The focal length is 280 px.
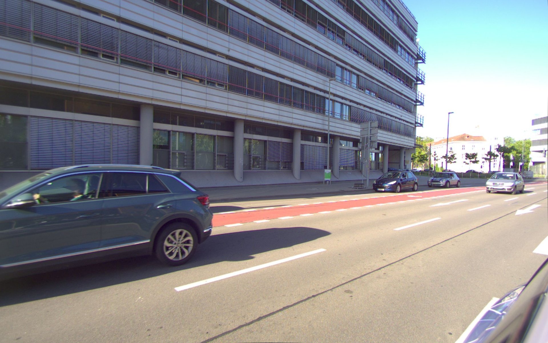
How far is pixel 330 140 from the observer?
27.4m

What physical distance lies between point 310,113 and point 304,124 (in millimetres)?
1126

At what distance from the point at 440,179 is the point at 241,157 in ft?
61.3

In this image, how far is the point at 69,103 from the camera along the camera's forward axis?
12.6 m

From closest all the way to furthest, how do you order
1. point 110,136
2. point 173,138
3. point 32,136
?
point 32,136, point 110,136, point 173,138

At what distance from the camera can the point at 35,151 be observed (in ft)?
38.6

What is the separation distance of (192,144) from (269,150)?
20.3ft

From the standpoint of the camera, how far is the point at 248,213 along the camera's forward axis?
31.9ft

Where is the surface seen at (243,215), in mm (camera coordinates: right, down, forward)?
(-904, 1483, 9352)

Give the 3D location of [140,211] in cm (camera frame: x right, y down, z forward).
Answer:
(-189, 60, 412)

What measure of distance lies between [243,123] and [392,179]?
1086 centimetres

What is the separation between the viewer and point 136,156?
14.4 m

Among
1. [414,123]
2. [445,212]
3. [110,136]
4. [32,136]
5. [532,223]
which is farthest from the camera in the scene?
[414,123]

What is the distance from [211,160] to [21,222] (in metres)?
14.6

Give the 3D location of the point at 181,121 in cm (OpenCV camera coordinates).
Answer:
(-509, -262, 1631)

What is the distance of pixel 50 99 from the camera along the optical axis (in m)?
12.2

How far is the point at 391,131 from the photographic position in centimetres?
3471

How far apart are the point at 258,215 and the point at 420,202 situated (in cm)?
823

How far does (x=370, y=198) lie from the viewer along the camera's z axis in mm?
15195

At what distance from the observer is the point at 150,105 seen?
14.2 meters

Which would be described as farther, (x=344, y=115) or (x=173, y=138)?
(x=344, y=115)

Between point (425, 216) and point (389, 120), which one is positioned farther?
point (389, 120)

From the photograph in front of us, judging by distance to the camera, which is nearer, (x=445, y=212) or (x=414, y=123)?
(x=445, y=212)
